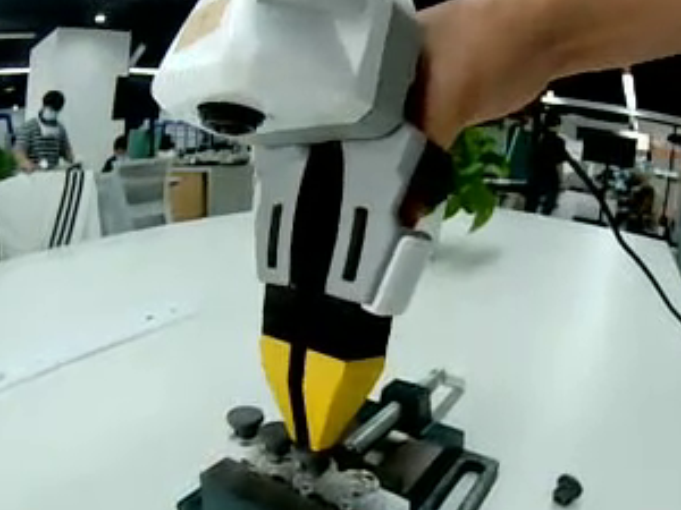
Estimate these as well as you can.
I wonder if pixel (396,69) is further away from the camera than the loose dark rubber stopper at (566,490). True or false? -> false
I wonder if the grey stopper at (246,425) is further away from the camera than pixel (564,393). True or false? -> false
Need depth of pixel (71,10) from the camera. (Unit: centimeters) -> 473.2cm or so.
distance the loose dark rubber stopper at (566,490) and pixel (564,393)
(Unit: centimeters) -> Estimated: 16.0cm.
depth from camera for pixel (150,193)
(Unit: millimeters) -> Close to 3224mm.
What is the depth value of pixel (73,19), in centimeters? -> Its depth is about 495.6cm.
